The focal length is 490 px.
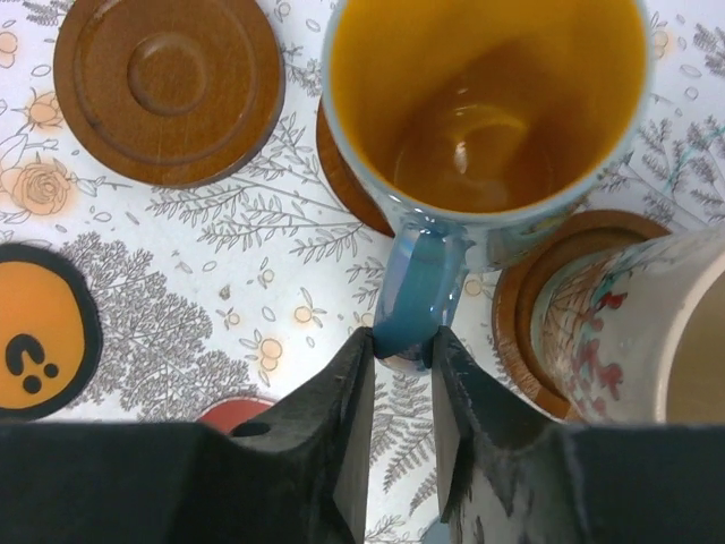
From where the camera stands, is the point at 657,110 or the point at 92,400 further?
the point at 92,400

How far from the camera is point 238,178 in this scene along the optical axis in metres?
0.255

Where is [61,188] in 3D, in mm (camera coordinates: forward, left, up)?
(261, 152, 42)

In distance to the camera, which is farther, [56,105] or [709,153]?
[56,105]

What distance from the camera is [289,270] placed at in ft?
0.834

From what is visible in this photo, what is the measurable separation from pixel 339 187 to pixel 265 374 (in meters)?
0.103

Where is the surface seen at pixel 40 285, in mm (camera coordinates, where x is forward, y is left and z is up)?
(263, 164, -7)

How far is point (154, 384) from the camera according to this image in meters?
0.261

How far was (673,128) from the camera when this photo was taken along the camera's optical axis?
9.40 inches

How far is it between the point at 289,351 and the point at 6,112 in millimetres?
187

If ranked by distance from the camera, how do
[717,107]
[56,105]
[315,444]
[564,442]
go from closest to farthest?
[564,442] < [315,444] < [717,107] < [56,105]

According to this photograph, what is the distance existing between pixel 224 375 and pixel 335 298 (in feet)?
0.229

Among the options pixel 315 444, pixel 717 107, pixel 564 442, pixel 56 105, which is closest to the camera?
pixel 564 442

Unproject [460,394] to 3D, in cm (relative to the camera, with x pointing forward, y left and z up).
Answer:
(9.0, -1.8, -2.3)

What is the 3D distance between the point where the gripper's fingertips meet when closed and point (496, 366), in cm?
12.0

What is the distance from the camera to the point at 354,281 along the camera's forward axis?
0.827ft

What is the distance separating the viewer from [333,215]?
9.92 inches

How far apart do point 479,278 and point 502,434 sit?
0.184 metres

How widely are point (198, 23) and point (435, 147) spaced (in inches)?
5.44

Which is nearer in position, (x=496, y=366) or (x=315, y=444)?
(x=315, y=444)

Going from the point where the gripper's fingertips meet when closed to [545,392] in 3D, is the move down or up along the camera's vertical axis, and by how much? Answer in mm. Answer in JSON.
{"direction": "down", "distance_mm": 42}

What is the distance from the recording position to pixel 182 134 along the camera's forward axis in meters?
0.248

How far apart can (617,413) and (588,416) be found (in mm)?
33

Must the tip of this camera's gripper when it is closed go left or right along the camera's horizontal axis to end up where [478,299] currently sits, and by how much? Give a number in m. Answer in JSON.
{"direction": "right", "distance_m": 0.047}

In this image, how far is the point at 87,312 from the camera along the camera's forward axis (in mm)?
261

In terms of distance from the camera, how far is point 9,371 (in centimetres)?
26.5

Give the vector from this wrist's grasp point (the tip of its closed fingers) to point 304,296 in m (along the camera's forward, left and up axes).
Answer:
(0.106, 0.042, 0.008)
